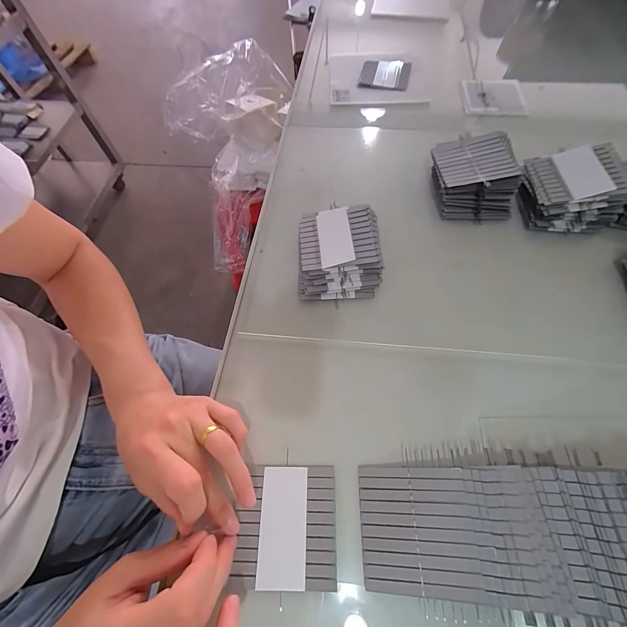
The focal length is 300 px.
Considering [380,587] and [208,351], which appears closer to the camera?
[380,587]

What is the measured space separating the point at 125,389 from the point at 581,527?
36.3 centimetres

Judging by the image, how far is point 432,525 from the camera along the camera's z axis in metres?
0.22

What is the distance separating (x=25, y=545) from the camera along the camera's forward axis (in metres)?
0.25

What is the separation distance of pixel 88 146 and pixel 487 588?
1.90 m

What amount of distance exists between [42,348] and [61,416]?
0.08m

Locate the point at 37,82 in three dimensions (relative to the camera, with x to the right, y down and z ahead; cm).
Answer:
(-175.7, -147.3, 190.7)

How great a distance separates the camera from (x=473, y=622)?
0.635ft

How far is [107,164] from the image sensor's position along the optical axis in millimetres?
1460

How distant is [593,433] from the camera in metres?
0.25

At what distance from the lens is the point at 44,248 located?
0.28 meters

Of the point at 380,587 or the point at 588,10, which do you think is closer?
the point at 380,587

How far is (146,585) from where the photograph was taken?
0.637 ft

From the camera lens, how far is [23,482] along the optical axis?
255 millimetres

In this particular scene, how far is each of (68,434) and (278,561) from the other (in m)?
0.23

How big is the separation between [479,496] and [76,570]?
37.5cm

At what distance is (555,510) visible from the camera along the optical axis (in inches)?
8.02

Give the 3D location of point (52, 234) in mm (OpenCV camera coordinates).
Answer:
(-252, -76, 290)

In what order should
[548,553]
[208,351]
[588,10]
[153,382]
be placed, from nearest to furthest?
[548,553] → [153,382] → [208,351] → [588,10]

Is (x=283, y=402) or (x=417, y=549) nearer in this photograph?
(x=417, y=549)

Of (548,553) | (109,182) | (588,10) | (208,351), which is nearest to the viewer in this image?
(548,553)

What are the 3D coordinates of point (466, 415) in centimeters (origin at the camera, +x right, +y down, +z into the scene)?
(13.6, 9.1, 26.7)

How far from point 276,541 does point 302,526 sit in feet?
0.07
